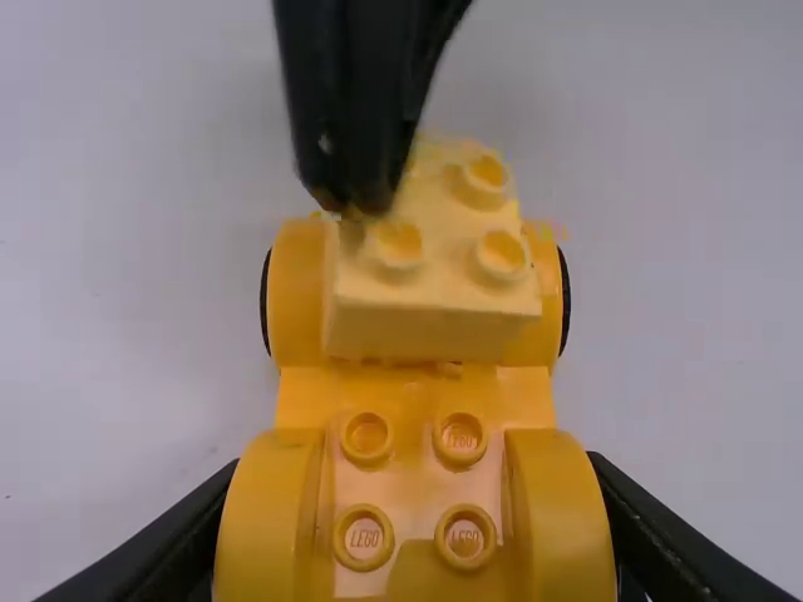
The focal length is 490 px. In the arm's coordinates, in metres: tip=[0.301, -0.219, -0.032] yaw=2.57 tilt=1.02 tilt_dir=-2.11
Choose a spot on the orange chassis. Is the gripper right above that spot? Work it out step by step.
Orange chassis: pixel (415, 381)
Where the gripper would land: (414, 483)
Gap right in the image ~ 0.001 m
Gap up in the image ~ 0.016 m
Image right, in the arm's axes = (cos(yaw), sin(yaw)) = (cos(2.57), sin(2.57)) = (-0.841, 0.541)
Image up, in the arm's axes = (-sin(yaw), cos(yaw)) = (-0.541, -0.841)
Move = gap right * image right + gap up * image up = 0.001 * (-0.841, 0.541) + 0.016 * (-0.541, -0.841) = (-0.009, -0.013) m
New position = tip + move = (0.301, -0.219) + (-0.009, -0.013) = (0.292, -0.232) m
Distance to move = sqrt((-0.009)**2 + (-0.013)**2) = 0.016 m
Lined up (within 0.02 m)? 0.016 < 0.02, so yes
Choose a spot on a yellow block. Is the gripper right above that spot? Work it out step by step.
Yellow block: pixel (438, 327)
Where the gripper would land: (414, 483)
Gap right in the image ~ 0.006 m
Gap up in the image ~ 0.017 m
Image right, in the arm's axes = (cos(yaw), sin(yaw)) = (cos(2.57), sin(2.57)) = (-0.841, 0.541)
Image up, in the arm's axes = (-sin(yaw), cos(yaw)) = (-0.541, -0.841)
Move = gap right * image right + gap up * image up = 0.006 * (-0.841, 0.541) + 0.017 * (-0.541, -0.841) = (-0.014, -0.011) m
New position = tip + move = (0.301, -0.219) + (-0.014, -0.011) = (0.287, -0.230) m
Distance to move = sqrt((-0.014)**2 + (-0.011)**2) = 0.018 m
Lined up (within 0.02 m)? 0.018 < 0.02, so yes
